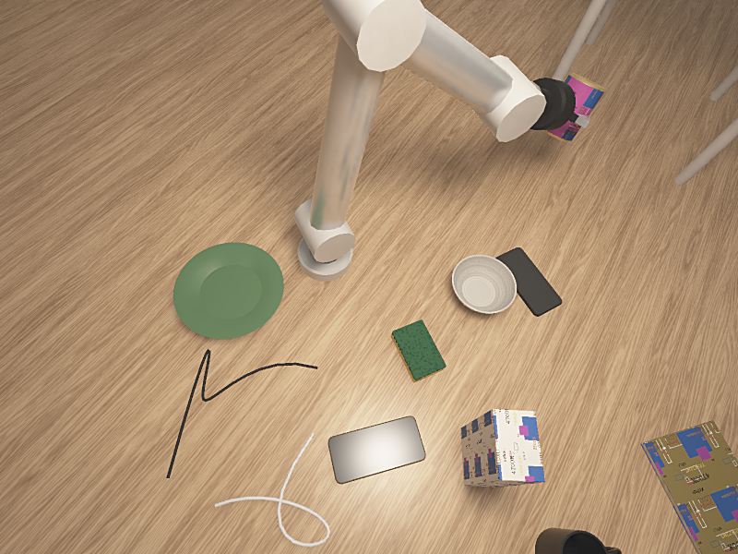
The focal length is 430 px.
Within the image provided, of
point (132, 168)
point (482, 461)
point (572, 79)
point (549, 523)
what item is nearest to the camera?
point (482, 461)

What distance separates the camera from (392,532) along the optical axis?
67.5 cm

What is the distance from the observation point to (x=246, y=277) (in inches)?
33.69

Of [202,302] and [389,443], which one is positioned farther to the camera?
[202,302]

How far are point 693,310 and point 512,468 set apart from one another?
2.020ft

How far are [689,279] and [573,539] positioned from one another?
0.608 meters

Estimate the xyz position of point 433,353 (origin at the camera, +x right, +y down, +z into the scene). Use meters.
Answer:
(0.117, 0.139, 0.790)

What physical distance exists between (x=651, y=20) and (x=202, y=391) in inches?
66.72

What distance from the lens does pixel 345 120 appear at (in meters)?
0.560

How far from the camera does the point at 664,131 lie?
1.151 meters

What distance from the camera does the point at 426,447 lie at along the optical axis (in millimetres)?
737

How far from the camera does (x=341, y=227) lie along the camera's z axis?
0.760 m

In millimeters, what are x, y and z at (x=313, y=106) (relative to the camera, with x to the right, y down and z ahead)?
(-141, -430, 1096)

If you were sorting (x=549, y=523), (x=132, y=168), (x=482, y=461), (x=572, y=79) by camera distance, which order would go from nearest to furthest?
1. (x=482, y=461)
2. (x=549, y=523)
3. (x=572, y=79)
4. (x=132, y=168)

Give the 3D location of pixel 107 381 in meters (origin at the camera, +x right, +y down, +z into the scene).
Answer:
(-0.451, 0.180, 0.748)

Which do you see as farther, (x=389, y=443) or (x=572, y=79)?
(x=572, y=79)

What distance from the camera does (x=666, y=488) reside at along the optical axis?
731 mm

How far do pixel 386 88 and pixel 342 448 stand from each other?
0.897 m

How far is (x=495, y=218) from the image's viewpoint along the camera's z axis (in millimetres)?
975

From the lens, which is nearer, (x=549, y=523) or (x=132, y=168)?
(x=549, y=523)

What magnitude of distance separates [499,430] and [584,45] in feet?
4.070

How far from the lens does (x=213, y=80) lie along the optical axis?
1.112 meters

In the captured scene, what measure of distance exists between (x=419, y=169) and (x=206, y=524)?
81.6 cm
